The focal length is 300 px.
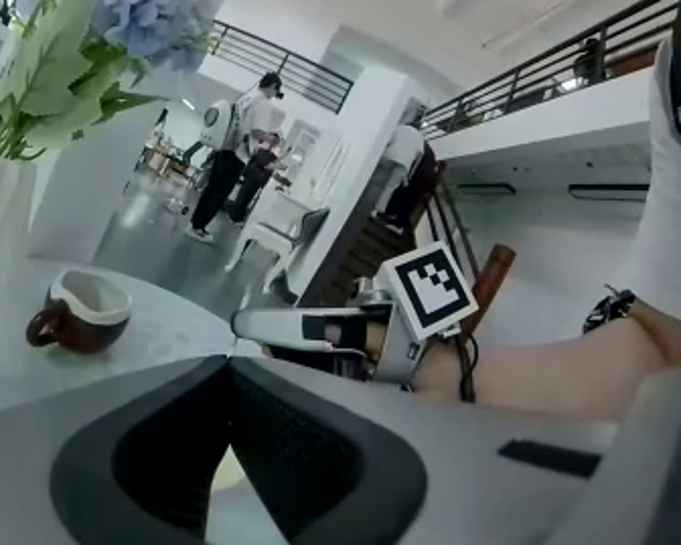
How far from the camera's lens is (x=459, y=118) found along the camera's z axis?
4.337 metres

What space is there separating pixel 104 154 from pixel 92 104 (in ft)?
1.309

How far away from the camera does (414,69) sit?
5132 mm

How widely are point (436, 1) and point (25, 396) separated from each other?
6928 mm

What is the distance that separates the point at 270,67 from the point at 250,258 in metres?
4.073

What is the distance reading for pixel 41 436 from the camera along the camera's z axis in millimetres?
45

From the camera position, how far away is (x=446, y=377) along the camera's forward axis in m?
0.265

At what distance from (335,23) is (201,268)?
17.004 feet

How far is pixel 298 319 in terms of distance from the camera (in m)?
0.241

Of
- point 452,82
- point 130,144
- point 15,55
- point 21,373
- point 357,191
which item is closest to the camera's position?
point 15,55

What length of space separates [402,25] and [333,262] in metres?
5.064

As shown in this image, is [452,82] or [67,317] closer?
[67,317]

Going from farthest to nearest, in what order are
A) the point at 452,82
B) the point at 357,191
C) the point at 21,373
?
the point at 452,82 > the point at 357,191 > the point at 21,373

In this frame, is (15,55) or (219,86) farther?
(219,86)

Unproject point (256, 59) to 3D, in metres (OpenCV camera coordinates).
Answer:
(-1.302, -3.858, 4.584)

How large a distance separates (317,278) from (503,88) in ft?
11.096

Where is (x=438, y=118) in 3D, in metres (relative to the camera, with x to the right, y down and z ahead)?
(1.805, -2.504, 5.003)

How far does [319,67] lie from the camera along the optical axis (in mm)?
4821

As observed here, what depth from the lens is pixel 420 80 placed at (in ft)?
17.137

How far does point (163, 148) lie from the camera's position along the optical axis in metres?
4.355

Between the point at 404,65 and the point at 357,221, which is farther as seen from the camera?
the point at 404,65

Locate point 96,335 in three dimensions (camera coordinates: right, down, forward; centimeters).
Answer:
(-24.8, 8.0, 25.8)

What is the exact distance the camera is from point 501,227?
3.959 meters
